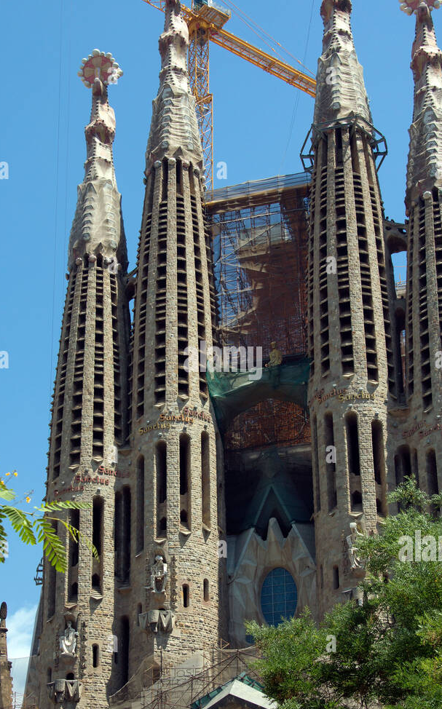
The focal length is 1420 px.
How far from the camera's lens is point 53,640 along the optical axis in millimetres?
57175

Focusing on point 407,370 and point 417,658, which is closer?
point 417,658

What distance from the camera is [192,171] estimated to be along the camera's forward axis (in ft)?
225

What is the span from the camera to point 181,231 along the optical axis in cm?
6575

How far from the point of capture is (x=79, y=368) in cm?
6336

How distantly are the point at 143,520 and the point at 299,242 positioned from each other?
1935cm

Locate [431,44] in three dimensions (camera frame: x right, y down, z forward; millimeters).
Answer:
(10101, -14865, 68745)

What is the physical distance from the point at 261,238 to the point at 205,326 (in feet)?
34.7

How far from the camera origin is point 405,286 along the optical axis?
232 feet

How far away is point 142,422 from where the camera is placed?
2413 inches

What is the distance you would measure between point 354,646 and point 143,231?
35.6 meters

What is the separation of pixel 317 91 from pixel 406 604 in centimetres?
3956

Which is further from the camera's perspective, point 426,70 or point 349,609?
point 426,70

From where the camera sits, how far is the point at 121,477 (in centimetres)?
6141

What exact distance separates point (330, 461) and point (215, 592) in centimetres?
717

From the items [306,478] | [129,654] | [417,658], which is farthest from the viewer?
[306,478]

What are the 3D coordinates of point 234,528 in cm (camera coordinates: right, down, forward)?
(60, 800, 6536)

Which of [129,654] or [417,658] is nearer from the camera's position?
[417,658]

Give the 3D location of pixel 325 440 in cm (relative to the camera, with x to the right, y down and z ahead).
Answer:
(432, 355, 5895)

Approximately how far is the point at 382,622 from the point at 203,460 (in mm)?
25587

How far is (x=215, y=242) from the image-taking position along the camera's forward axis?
73.6 meters

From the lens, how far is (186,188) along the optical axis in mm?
67375

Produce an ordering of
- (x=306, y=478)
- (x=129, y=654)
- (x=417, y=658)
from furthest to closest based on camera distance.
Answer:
(x=306, y=478)
(x=129, y=654)
(x=417, y=658)
